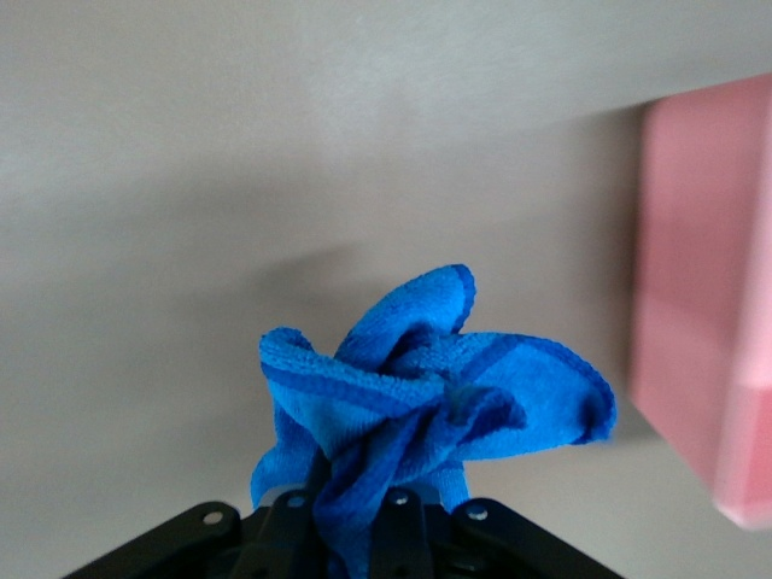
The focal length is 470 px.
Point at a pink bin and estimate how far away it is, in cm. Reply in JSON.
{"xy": [711, 302], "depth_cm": 24.3}
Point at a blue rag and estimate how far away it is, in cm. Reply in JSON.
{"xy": [422, 374], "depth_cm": 12.5}
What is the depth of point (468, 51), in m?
0.246
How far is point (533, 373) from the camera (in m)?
0.137
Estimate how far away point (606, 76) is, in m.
0.258
